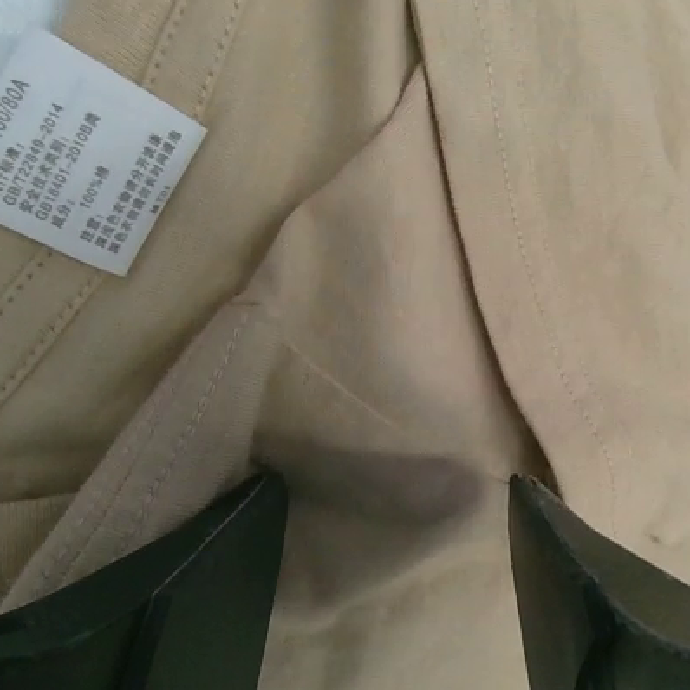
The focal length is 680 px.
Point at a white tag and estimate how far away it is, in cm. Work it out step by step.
Pixel: (75, 158)
Edge pixels: (27, 237), (119, 76)
Span in the image = √((119 - 27)² + (237 - 76)²) = 185 px
Actual span ≈ 3.2 cm
Distance from the camera = focal length · actual span / span in the image = 680 · 3.2 / 185 = 11.8 cm
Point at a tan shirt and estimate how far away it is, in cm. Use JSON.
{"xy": [614, 222], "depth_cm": 17.9}
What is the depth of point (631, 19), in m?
0.169
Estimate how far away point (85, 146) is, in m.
0.117
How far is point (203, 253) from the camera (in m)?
0.132
